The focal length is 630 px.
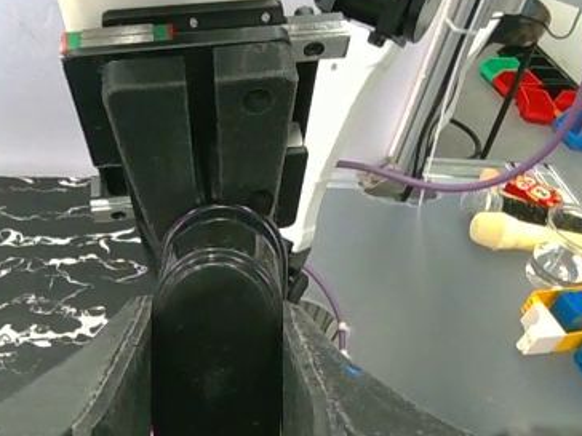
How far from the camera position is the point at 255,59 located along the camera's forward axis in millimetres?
164

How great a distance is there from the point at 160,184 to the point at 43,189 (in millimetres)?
651

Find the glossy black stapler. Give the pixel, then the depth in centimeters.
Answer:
(218, 321), 12.6 centimeters

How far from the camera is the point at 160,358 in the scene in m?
0.127

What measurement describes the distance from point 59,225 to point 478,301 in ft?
1.676

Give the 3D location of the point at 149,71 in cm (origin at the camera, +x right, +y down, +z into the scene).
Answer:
(-3.6, -3.8, 15.9)

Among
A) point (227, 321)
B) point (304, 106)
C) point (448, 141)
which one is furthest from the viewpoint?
point (448, 141)

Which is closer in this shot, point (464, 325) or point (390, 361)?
point (390, 361)

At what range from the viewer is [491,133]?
2.365m

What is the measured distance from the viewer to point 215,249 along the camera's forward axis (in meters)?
0.131

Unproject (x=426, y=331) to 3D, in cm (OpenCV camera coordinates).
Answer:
(15.1, 12.9, 72.2)

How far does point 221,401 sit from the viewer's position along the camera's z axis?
0.130 meters

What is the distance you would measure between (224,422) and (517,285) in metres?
0.744

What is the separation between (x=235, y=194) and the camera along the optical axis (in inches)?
7.24

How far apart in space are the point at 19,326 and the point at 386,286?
418mm

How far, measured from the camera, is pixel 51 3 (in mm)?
665

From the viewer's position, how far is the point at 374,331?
0.706 m

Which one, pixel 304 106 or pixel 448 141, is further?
pixel 448 141
